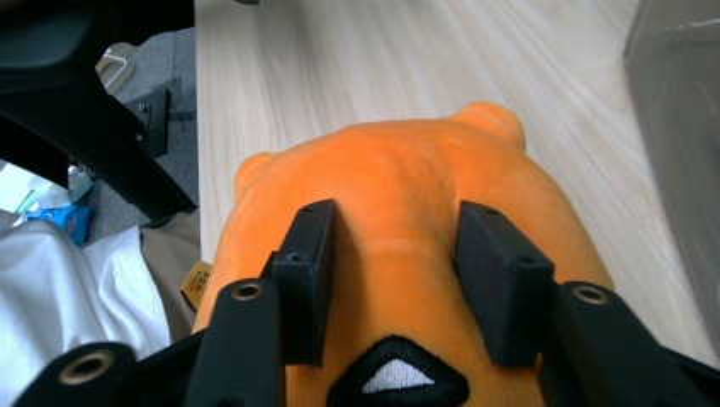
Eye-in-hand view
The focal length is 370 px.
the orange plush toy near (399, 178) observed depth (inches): 3.5
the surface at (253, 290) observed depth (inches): 2.4
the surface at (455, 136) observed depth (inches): 4.1
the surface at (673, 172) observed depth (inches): 6.4
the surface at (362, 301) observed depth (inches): 2.8
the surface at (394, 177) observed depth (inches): 3.5
